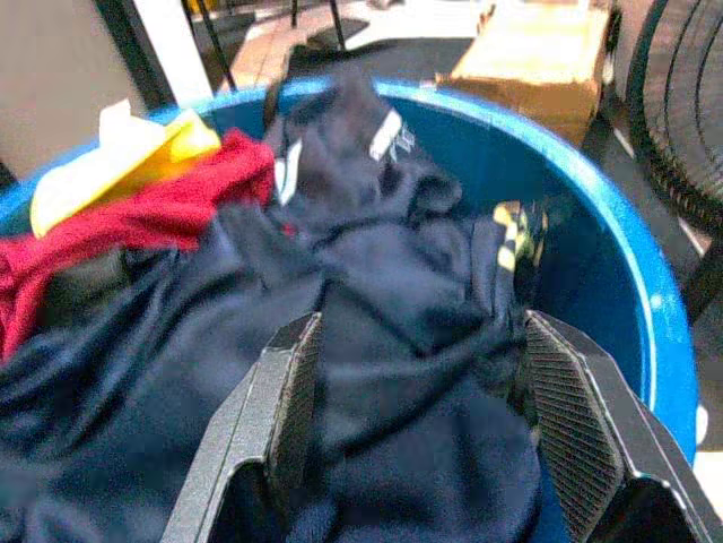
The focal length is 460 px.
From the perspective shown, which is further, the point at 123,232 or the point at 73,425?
the point at 123,232

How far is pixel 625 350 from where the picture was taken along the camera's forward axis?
0.158 meters

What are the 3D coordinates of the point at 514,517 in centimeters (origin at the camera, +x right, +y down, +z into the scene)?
(4.8, 8.0, 15.2)

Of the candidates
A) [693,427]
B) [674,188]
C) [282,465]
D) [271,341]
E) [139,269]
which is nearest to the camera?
[282,465]

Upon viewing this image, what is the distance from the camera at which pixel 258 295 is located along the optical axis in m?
0.159

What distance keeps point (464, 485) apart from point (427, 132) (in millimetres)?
186

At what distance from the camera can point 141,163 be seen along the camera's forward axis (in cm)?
23.0

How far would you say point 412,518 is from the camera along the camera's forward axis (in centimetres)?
15.3

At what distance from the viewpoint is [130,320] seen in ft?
0.563

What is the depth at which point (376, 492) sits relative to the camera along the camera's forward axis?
0.154 metres

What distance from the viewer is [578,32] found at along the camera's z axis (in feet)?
3.263

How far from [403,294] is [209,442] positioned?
0.102m

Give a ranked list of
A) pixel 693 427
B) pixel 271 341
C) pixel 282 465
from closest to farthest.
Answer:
pixel 282 465 < pixel 271 341 < pixel 693 427

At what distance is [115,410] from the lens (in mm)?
160

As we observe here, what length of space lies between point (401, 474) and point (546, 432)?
0.073 m

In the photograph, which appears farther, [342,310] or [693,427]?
[342,310]

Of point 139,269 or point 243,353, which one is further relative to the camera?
point 139,269

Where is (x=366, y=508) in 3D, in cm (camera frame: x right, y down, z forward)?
(0.0, 7.7, 15.2)

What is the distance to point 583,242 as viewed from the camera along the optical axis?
0.201 meters

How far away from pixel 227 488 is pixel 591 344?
72mm

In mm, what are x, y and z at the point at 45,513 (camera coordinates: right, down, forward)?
(-94, 71, 138)

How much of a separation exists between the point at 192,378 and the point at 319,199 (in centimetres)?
13.2

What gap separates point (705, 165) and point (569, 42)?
696mm
